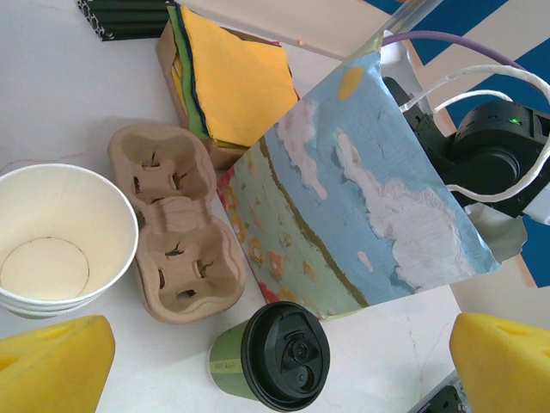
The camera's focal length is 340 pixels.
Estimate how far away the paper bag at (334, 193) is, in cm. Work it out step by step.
Real span: about 19.3 cm
Edge pixels: (288, 112), (393, 298)
Apparent span = sqrt((393 - 288)^2 + (298 - 112)^2) = 214 px
Distance from the camera = focal length * real span / apparent span = 340 * 19.3 / 214 = 30.7 cm
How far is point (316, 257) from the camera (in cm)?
34.0
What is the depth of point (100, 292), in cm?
19.9
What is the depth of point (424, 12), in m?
0.767
